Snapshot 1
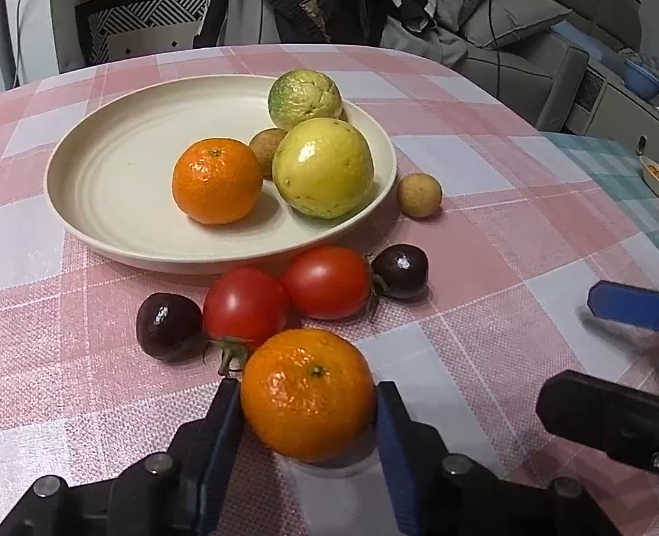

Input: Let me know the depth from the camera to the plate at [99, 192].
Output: 18.7 cm
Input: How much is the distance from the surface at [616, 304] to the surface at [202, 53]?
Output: 45.5 cm
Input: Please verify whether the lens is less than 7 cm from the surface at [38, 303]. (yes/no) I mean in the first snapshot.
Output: No
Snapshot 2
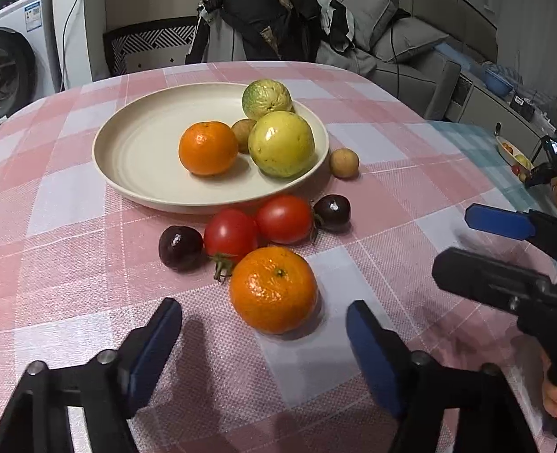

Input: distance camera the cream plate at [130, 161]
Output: 19.8 cm
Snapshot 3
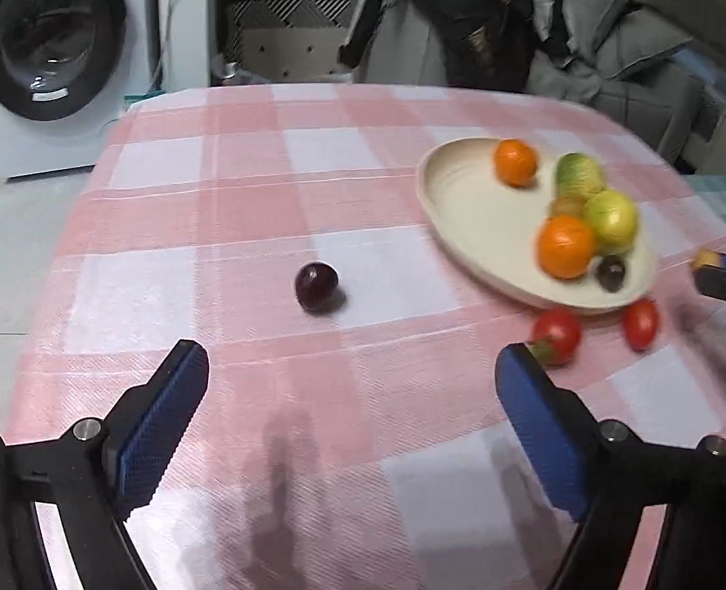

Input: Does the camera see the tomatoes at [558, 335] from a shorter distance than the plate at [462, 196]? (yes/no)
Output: Yes
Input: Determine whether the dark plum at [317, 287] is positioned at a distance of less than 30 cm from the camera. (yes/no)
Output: Yes
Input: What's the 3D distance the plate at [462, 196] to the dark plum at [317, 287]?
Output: 15.4 cm
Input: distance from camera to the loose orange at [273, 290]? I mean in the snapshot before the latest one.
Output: 11.4 cm
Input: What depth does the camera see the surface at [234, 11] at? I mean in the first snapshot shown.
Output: 90.6 cm
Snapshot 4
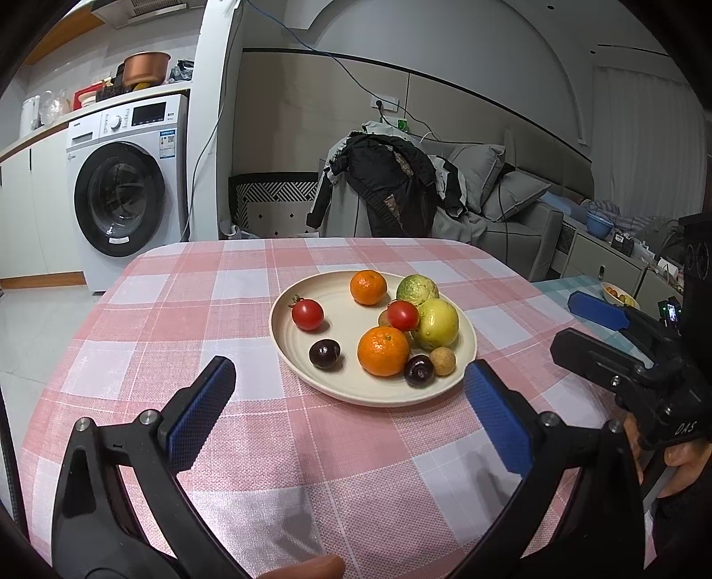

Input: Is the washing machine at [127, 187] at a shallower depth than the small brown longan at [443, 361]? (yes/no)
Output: No
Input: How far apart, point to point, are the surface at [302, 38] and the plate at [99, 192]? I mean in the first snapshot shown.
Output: 72.3 cm
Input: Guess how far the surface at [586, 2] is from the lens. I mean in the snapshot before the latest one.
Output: 99.5 cm
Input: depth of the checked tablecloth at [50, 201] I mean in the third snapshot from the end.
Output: 16.3 cm
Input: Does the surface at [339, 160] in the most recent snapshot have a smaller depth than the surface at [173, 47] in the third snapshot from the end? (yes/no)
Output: Yes
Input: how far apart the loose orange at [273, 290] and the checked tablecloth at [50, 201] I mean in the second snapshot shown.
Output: 19.7 cm
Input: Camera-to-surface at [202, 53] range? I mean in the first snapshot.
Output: 38.2 cm
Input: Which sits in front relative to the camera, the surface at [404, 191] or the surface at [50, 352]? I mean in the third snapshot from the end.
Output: The surface at [50, 352]
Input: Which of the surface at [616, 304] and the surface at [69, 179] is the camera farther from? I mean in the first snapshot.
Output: The surface at [69, 179]
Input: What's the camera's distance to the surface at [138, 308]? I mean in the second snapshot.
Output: 12.7 cm
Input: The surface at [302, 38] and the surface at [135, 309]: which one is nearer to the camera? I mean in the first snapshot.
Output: The surface at [135, 309]
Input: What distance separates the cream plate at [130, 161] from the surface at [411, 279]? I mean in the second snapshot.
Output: 23.4 cm
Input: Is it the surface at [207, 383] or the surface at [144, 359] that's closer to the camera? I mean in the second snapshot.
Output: The surface at [144, 359]
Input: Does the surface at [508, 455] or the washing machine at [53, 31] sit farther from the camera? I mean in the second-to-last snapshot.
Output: The washing machine at [53, 31]
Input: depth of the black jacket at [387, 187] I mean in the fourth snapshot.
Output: 86.5 cm
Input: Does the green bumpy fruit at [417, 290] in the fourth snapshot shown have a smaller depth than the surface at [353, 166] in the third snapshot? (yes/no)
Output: Yes
